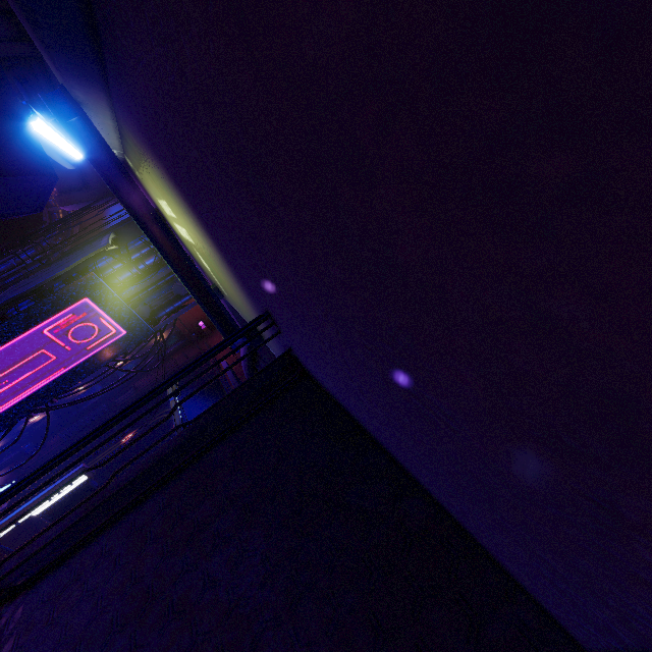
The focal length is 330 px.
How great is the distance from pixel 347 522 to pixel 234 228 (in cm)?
299

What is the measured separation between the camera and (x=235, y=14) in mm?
972

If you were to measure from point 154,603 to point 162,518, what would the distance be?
0.96 meters

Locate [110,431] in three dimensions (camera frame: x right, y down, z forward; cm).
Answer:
(-2171, 1062, 3284)

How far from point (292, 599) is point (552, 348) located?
3.27m

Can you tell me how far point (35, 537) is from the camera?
4.05m

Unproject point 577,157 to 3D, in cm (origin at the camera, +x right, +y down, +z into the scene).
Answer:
(38, -25, 49)

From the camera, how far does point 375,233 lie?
3.52ft

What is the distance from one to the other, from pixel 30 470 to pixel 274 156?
1834 inches

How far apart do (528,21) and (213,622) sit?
4236mm

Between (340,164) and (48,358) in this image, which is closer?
(340,164)

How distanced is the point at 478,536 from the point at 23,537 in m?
37.5

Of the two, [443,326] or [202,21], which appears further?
[202,21]

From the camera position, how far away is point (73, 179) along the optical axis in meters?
14.5

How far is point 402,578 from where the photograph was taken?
2.66m

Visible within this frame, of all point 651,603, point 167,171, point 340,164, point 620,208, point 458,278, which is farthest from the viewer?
point 167,171

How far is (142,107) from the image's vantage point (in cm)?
305

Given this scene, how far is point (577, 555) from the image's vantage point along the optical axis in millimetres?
1294

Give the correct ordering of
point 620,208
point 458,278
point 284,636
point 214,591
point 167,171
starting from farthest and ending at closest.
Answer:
point 167,171 > point 214,591 > point 284,636 > point 458,278 > point 620,208

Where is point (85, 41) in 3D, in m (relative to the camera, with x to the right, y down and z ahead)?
(-2.14, -2.53, 2.89)

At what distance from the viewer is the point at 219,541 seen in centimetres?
358

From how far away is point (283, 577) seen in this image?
304cm

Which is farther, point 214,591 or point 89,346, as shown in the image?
point 89,346
